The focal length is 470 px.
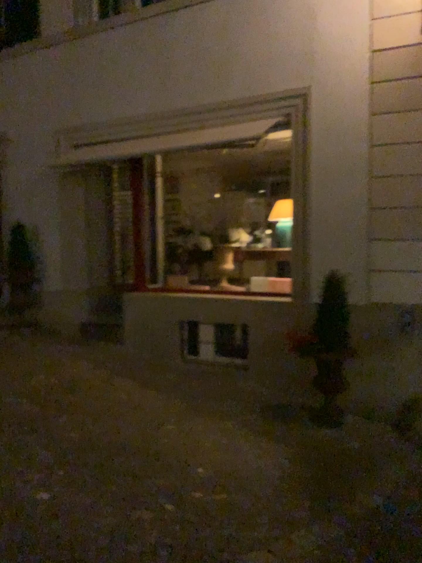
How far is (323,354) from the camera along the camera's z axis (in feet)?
15.0

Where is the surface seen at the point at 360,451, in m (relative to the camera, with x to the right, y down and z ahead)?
(1.32, 1.54, 4.17)

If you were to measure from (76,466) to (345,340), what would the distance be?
104 inches

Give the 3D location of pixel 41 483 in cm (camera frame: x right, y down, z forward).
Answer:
(-112, 139, 316)

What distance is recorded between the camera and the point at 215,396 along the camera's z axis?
498 cm

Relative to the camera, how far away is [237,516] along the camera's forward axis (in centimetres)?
302

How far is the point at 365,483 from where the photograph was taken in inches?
142

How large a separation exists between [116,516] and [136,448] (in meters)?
0.83

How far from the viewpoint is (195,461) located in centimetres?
361

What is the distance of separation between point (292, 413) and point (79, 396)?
2.13m

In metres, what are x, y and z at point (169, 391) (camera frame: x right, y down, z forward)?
(-0.43, 1.22, 5.00)

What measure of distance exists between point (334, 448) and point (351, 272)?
1696mm

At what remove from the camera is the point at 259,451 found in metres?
3.91

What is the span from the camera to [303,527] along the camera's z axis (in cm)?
298

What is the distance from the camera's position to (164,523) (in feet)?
9.47

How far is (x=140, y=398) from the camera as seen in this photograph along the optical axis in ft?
15.6
